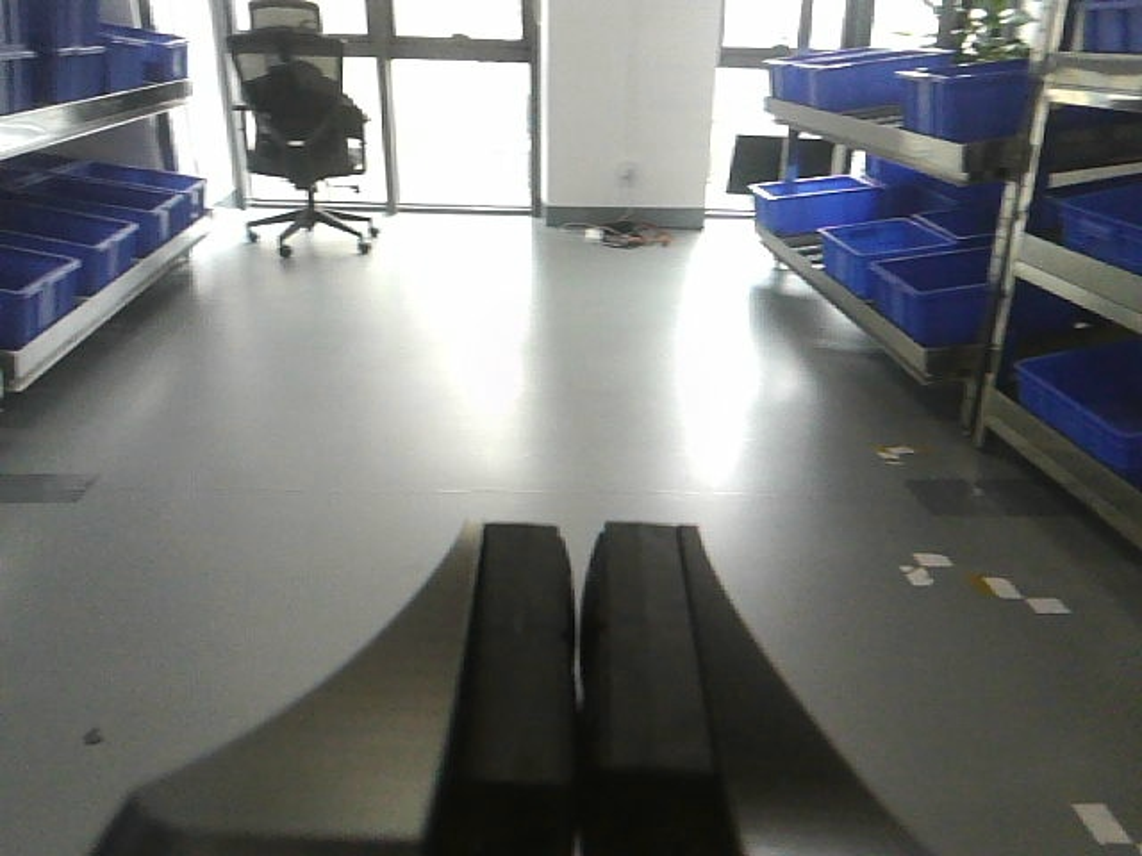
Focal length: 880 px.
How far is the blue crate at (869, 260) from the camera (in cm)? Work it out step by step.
True span ≈ 42.0 cm
Opposite edges: (824, 267), (951, 248)
Span in the image = √((951 − 824)² + (267 − 248)²) = 128 px
Depth = focal length × true span / span in the image = 880 × 42.0 / 128 = 288.8 cm
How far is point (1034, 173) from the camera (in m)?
2.113
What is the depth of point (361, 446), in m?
2.272
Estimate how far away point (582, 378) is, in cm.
275.3
